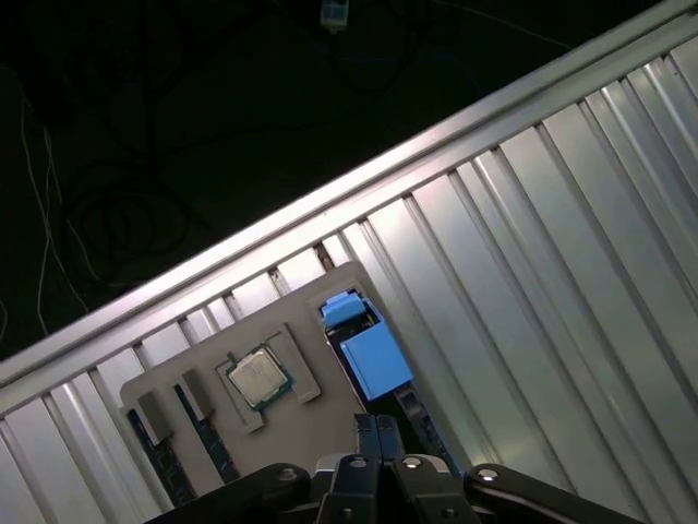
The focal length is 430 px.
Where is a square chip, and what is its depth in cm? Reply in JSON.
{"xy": [257, 376], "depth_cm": 31.0}
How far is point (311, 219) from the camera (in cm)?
33.7
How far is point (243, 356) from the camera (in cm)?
31.4
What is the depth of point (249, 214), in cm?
113.8
